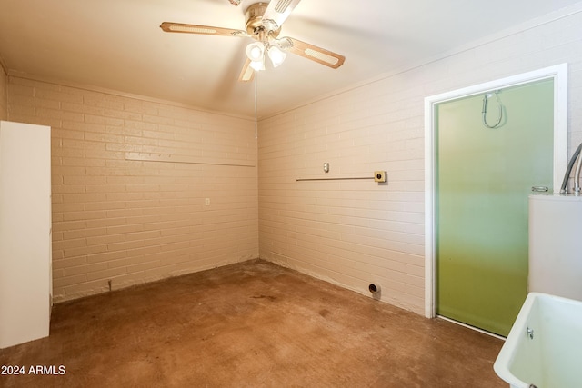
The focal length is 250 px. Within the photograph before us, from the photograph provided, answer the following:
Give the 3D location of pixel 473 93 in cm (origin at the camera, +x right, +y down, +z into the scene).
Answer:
(162, -90, 226)

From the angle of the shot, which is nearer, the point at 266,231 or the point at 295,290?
the point at 295,290

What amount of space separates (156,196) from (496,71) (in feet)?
13.5

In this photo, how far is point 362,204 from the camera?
3.13 m

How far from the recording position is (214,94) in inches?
137

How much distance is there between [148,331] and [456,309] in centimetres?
293

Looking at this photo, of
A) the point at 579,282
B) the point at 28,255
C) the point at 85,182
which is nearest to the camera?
the point at 579,282

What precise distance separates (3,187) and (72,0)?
5.31 feet

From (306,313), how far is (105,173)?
3.04 metres

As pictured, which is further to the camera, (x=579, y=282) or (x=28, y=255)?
(x=28, y=255)

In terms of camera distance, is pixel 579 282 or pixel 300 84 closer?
pixel 579 282

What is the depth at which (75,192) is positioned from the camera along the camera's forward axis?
3100 millimetres

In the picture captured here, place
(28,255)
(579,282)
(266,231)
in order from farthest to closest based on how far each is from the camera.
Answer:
(266,231)
(28,255)
(579,282)

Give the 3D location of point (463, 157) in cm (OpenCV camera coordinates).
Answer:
(161, -34, 238)

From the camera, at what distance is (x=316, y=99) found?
3.62 m

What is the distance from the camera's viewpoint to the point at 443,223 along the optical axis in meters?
2.52

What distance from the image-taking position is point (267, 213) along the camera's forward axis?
461cm

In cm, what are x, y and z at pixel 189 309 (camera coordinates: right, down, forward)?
(-111, 127, 279)

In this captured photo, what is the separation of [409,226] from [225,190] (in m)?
2.95

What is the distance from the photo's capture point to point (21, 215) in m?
2.19

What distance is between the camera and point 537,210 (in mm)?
1678

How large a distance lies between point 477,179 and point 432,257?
0.85 m

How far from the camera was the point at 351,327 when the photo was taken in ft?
7.86
